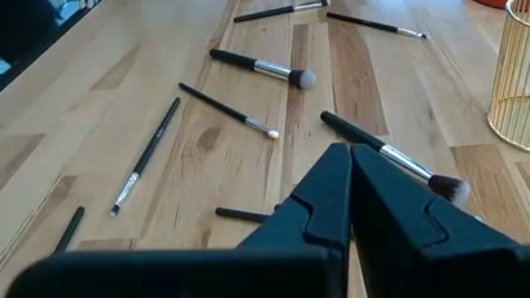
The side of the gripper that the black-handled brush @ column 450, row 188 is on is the right.
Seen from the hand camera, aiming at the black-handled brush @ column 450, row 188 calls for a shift down.
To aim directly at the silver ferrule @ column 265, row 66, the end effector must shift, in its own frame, down.
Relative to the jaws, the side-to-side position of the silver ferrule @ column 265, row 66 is 6.4 cm left.
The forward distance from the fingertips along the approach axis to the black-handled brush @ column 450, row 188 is 14.3 cm.
